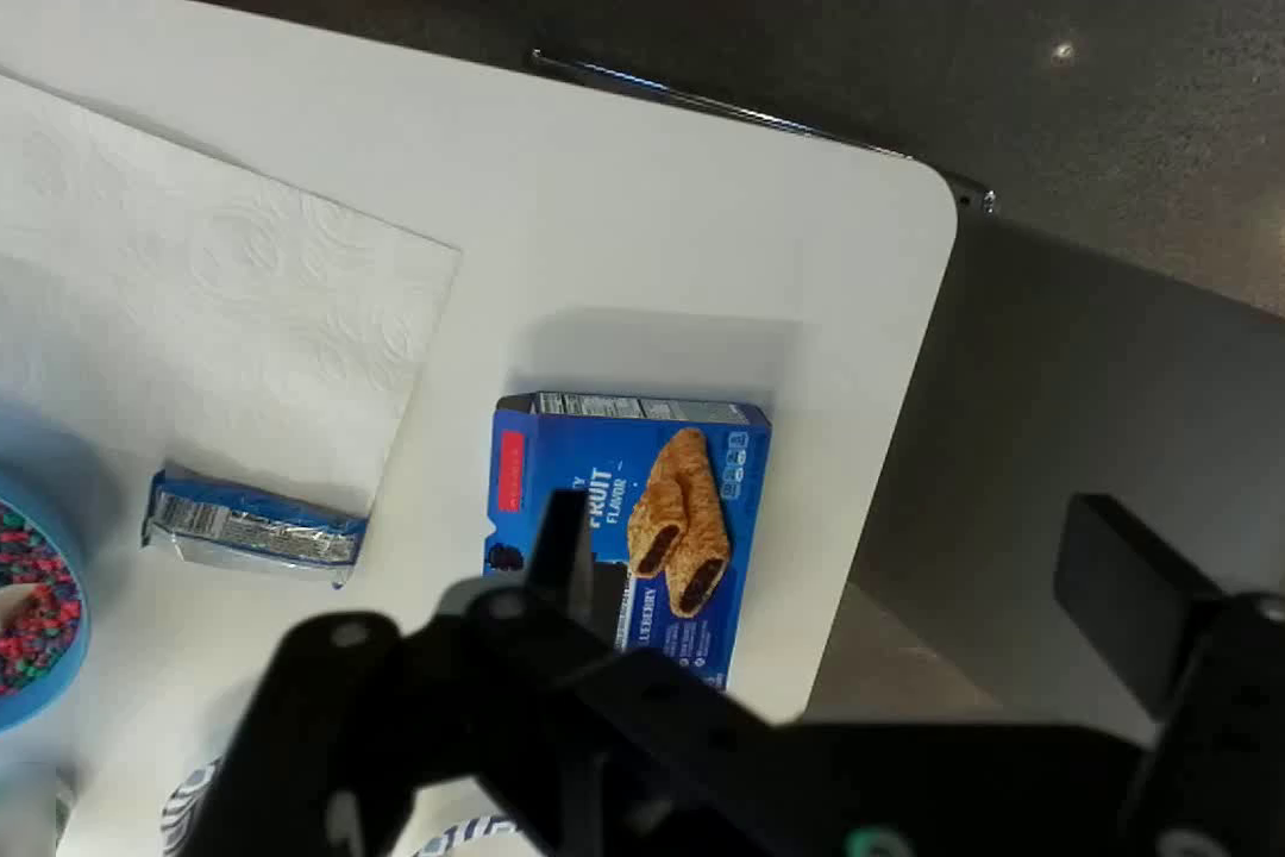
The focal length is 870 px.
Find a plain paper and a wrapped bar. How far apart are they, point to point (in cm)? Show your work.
Plain paper: pixel (246, 275), depth ≈ 48.3 cm
Wrapped bar: pixel (252, 525), depth ≈ 51.9 cm
Offset across the image ≈ 14.3 cm
Depth offset = 51.9 - 48.3 = 3.6 cm
Total distance = √(offset across the image² + depth offset²) = √(14.3² + 3.6²) = 14.7 cm
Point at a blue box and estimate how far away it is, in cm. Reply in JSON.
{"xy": [627, 512], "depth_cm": 53.5}
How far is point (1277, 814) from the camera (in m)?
0.07
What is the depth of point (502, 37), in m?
1.14
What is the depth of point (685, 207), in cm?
51.4
